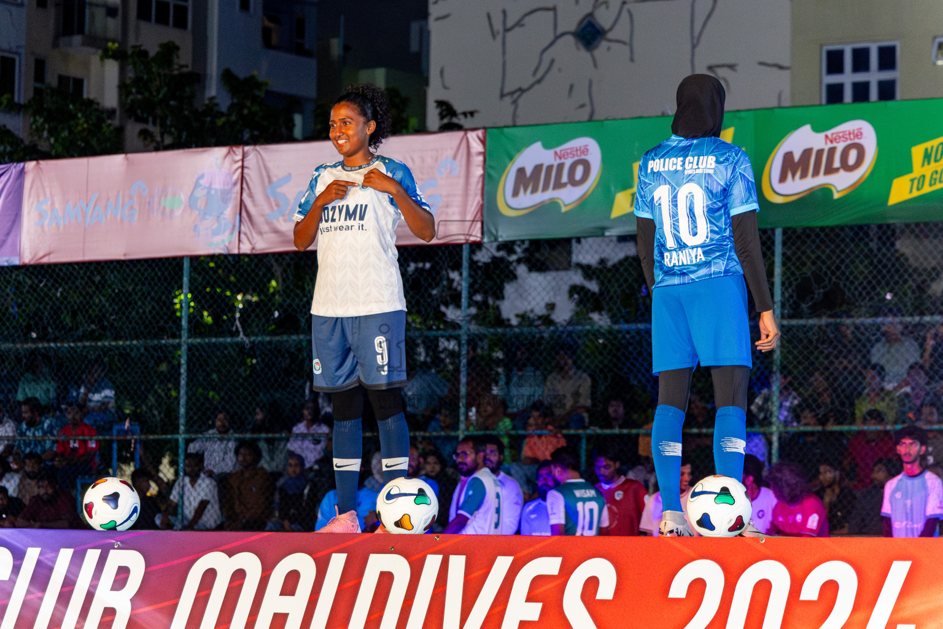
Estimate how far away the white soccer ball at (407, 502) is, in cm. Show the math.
Edges: (376, 505), (438, 505)
True size ≈ 22.5 cm
Size in pixels = 438 − 376 = 62 px
Focal length ≈ 2230 px
Depth = focal length × true size ÷ size in pixels = 2230 × 22.5 ÷ 62 = 809.3 cm
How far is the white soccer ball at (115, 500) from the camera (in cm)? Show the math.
Edges: (83, 503), (140, 503)
True size ≈ 22.5 cm
Size in pixels = 140 − 83 = 57 px
Depth = focal length × true size ÷ size in pixels = 2230 × 22.5 ÷ 57 = 880.3 cm
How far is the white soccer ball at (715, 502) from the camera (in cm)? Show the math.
Edges: (687, 507), (751, 507)
True size ≈ 21.0 cm
Size in pixels = 751 − 687 = 64 px
Depth = focal length × true size ÷ size in pixels = 2230 × 21.0 ÷ 64 = 731.7 cm
